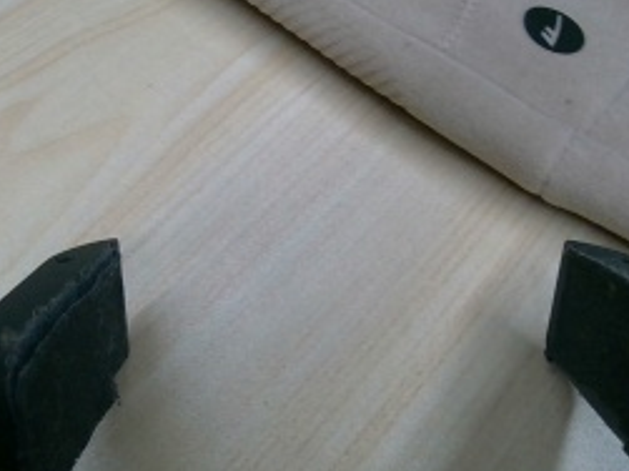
**Question:** depth from camera for the spot at [154, 427]
[m] Leave out the unit.
**Answer:** 0.097

**Question:** Distance from camera: which is greater, the spot at [597, 467] or the spot at [239, 154]?
**Answer:** spot at [239, 154]

**Question:** Of the spot at [352, 281] and the spot at [78, 326], which lies nearer to the camera?
**Answer:** spot at [78, 326]

**Question:** Depth to the spot at [181, 231], please. [m] Leave out the unit.
**Answer:** 0.116

